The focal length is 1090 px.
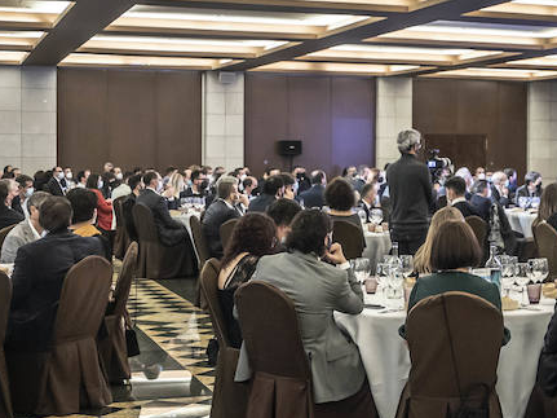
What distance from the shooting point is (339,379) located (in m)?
5.40

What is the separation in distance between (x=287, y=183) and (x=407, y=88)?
49.3ft

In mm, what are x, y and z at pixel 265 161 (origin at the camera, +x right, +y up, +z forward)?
(-249, 1092, 25151)

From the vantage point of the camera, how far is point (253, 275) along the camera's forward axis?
18.6 feet

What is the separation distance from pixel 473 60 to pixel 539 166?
20.9 feet

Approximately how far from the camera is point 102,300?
6982 mm

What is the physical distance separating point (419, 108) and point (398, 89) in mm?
1166

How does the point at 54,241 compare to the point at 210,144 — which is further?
the point at 210,144

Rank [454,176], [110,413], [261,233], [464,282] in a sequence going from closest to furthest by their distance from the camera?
[464,282], [261,233], [110,413], [454,176]

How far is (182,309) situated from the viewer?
1105cm

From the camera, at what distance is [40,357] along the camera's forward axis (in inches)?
268

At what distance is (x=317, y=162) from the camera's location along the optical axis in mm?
25506

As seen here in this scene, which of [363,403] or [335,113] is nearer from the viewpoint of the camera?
[363,403]

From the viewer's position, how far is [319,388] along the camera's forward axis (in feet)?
17.6

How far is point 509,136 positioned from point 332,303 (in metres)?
22.1

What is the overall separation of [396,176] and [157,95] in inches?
613

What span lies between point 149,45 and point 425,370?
15.4m

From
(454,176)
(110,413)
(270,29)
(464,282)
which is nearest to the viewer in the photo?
(464,282)

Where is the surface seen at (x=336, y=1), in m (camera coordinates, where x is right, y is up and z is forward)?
(0.72, 2.55, 13.44)

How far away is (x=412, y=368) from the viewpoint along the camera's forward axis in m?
4.96

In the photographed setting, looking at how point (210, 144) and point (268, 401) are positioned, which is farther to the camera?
point (210, 144)

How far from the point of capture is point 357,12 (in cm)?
1376

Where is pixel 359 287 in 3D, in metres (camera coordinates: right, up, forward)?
(0.42, -0.40, 5.60)
